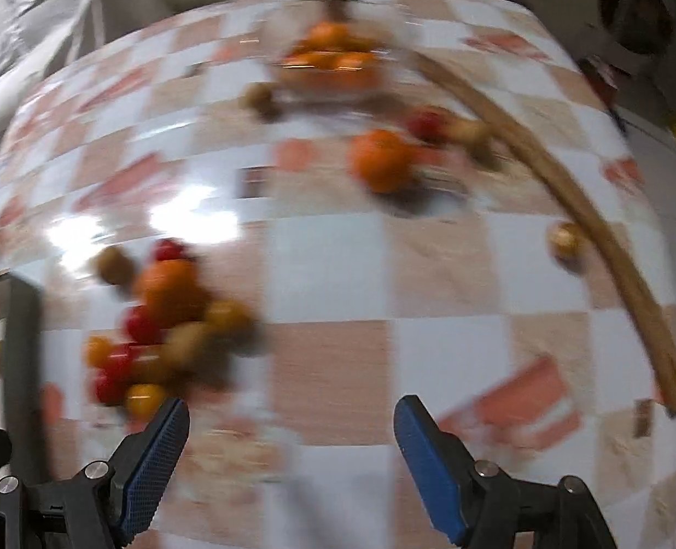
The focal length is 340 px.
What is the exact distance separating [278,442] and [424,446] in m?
0.096

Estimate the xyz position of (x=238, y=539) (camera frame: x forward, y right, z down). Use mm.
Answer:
(133, -49, 141)

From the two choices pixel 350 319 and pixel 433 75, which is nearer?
pixel 350 319

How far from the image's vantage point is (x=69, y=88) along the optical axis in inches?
12.13

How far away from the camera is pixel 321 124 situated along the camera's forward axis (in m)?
0.224

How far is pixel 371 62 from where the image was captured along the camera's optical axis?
0.201 meters

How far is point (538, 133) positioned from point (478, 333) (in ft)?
0.577

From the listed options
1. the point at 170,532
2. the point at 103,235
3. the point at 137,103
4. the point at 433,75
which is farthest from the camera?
the point at 137,103

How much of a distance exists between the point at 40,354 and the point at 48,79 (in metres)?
0.505

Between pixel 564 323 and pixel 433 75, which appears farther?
pixel 433 75

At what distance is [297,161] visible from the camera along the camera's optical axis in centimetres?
21.3

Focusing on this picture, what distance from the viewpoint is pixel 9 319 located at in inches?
6.09

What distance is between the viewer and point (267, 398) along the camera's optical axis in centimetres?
16.1

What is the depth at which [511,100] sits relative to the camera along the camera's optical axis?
230 millimetres

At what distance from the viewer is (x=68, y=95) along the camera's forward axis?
0.986 ft

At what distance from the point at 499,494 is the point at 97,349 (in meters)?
0.206

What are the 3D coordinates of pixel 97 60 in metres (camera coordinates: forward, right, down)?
(0.318, -0.322, -0.326)

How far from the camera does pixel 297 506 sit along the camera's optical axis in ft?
0.459

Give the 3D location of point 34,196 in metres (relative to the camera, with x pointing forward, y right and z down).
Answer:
(0.235, -0.304, -0.094)

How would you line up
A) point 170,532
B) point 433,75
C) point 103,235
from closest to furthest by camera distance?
point 170,532 → point 103,235 → point 433,75

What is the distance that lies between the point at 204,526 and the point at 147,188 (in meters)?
0.231

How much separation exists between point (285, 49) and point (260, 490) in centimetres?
31.4

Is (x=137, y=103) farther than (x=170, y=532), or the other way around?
(x=137, y=103)
